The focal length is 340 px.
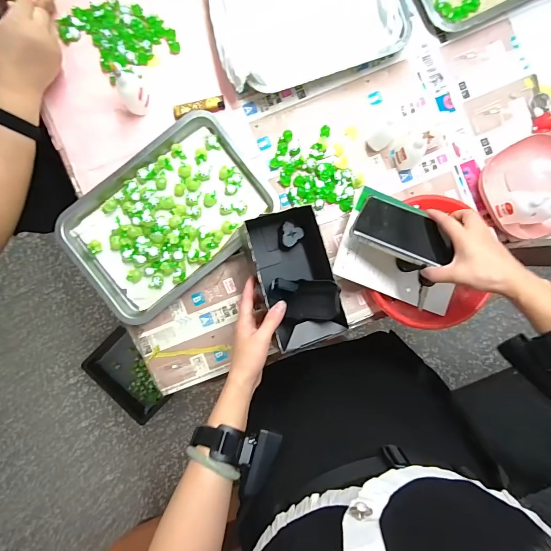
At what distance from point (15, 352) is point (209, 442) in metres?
1.402

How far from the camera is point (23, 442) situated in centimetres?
143.5

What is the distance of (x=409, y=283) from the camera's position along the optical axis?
522mm

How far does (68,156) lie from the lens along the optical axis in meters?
0.545

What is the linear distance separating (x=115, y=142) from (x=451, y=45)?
1.829 ft

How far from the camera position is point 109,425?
1.409 m

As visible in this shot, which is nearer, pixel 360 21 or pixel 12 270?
pixel 360 21

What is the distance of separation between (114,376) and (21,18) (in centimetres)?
120.2

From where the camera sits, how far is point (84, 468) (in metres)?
1.421

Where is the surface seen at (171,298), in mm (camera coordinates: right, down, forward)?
(-168, 37, 542)

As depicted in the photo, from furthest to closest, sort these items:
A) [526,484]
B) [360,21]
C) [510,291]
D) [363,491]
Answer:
1. [526,484]
2. [360,21]
3. [510,291]
4. [363,491]

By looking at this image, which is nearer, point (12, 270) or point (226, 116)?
point (226, 116)

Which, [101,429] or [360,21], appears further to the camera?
[101,429]

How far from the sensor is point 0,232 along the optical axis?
49.7 centimetres

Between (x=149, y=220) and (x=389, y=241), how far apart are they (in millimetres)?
354

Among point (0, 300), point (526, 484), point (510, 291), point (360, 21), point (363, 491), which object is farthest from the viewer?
point (0, 300)

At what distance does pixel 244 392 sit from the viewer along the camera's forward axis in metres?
0.400

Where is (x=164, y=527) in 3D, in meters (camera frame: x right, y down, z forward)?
(-0.107, 0.241, 0.322)

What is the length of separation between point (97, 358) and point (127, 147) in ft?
3.463

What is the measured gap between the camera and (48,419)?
139.7 cm

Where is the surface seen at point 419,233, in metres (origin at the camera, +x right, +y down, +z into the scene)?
(0.201, -0.058, 0.470)

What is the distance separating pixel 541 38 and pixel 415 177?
0.294 metres

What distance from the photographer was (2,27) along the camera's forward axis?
43.9 centimetres
